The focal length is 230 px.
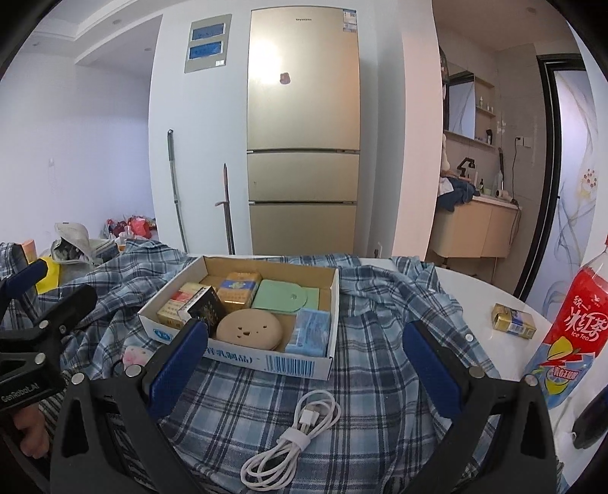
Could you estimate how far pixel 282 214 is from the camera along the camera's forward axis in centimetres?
111.1

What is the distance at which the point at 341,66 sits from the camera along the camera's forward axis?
81.1cm

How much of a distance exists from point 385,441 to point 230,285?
0.977 ft

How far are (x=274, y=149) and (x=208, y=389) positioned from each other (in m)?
0.999

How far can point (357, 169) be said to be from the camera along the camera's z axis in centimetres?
102.1

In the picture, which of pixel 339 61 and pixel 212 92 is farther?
pixel 212 92

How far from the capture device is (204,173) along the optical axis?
149.9 cm

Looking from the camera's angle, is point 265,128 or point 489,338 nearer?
point 489,338

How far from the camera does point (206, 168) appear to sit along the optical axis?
4.878ft

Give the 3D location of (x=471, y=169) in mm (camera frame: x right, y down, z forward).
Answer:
(1244, -623, 1321)

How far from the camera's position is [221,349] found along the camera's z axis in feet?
0.722

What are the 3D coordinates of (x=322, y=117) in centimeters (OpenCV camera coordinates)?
(8.5, -61.4, 92.2)

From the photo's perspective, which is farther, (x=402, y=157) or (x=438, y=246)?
(x=438, y=246)

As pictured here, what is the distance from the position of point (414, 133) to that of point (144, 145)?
3456 mm

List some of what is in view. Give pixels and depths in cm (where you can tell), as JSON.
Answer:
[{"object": "blue plaid shirt", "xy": [380, 303], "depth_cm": 33.7}, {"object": "shallow cardboard box", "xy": [243, 355], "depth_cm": 21.8}, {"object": "coiled white cable", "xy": [294, 437]}, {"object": "red bottle", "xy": [570, 334]}, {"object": "gold pack", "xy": [513, 321]}, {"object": "white desk", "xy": [471, 288], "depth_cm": 38.2}]

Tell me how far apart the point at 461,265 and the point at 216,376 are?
2201mm

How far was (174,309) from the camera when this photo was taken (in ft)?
0.910

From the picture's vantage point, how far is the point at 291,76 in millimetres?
836
